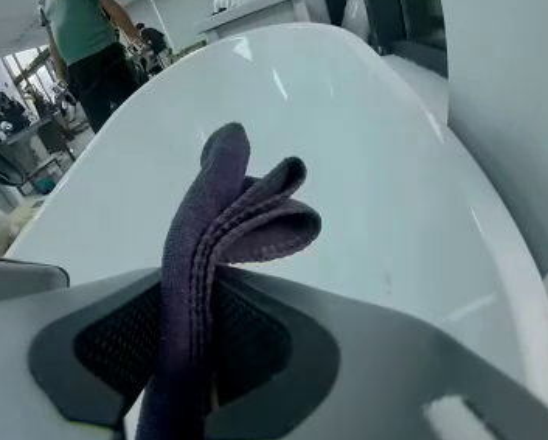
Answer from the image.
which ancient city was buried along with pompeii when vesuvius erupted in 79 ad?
herculaneum
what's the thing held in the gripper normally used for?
wiping and cleaning surfaces
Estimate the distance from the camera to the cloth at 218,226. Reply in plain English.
It's about 0.097 meters away.
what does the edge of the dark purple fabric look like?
it has a raised, bumpy stitched seam running along it.
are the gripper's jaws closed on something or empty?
closed on something
